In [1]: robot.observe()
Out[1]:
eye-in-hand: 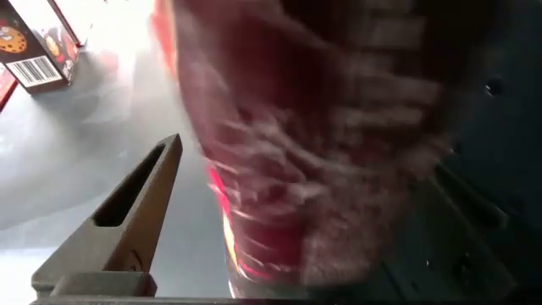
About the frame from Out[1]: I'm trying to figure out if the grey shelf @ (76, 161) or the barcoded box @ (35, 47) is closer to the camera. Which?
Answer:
the grey shelf
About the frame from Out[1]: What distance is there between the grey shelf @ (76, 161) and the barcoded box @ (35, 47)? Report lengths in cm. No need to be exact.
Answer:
~14 centimeters
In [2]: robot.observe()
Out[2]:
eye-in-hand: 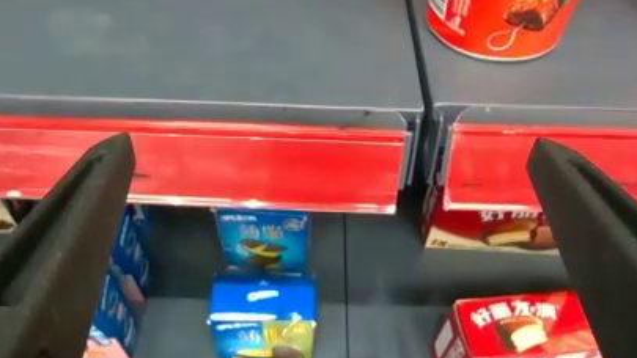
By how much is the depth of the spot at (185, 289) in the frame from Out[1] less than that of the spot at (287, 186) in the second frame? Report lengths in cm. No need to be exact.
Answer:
6 centimeters
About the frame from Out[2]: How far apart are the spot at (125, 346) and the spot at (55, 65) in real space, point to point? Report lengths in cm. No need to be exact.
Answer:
~37 centimeters
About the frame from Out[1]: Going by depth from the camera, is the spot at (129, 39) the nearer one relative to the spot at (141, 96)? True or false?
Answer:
false
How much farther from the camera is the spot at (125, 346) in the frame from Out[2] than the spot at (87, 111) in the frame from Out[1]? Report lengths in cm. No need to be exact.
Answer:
22 centimeters
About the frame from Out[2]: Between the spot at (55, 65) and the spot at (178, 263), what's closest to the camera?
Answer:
the spot at (55, 65)
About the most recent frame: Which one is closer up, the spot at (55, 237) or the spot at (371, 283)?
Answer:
the spot at (55, 237)
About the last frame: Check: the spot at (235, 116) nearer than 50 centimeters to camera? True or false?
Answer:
true
